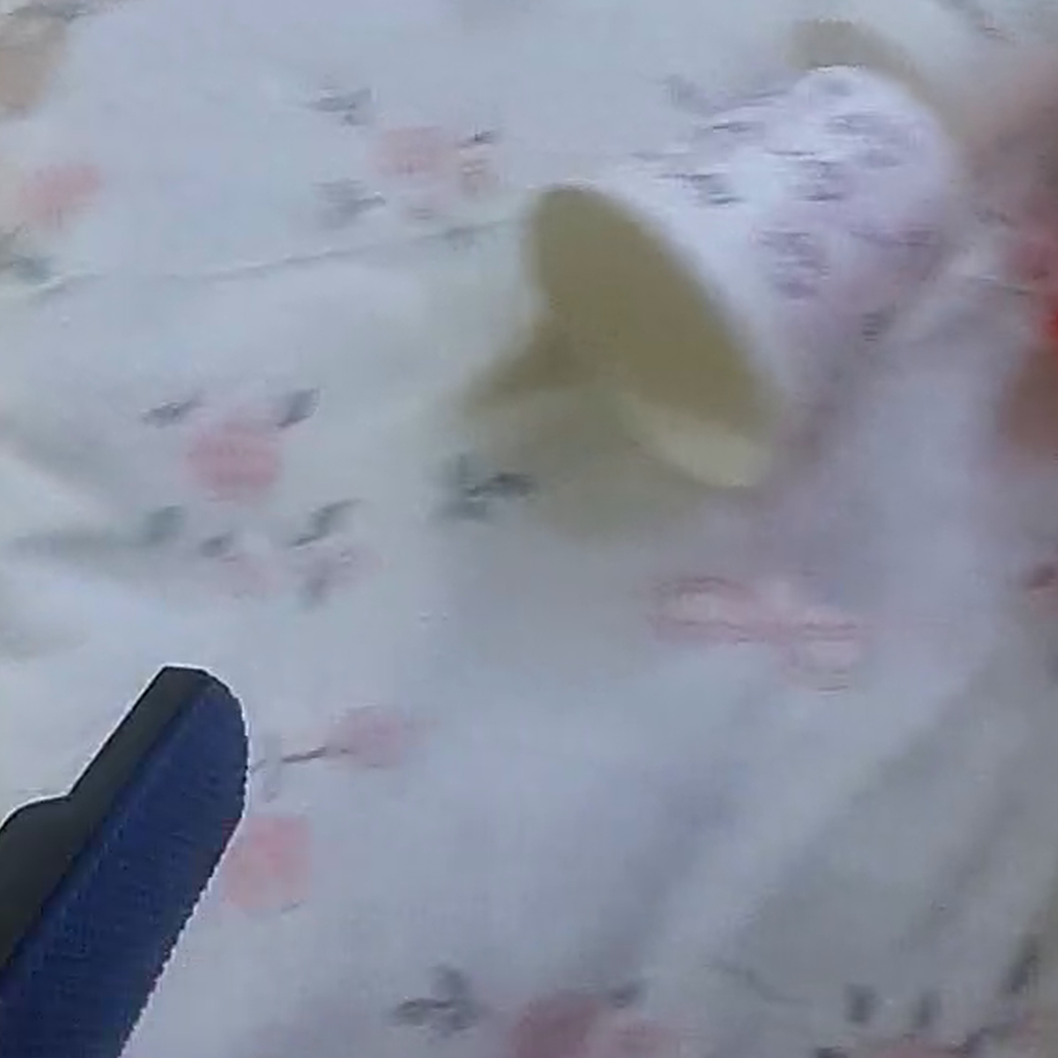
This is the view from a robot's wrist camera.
Operator: camera fixed. does the white patterned cup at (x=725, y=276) move left or right to get centred horizontally?
Robot: left
Operator: In terms of width, is the white patterned cup larger than 2.9 centimeters? Write 1 for yes and 0 for no.
Robot: 1
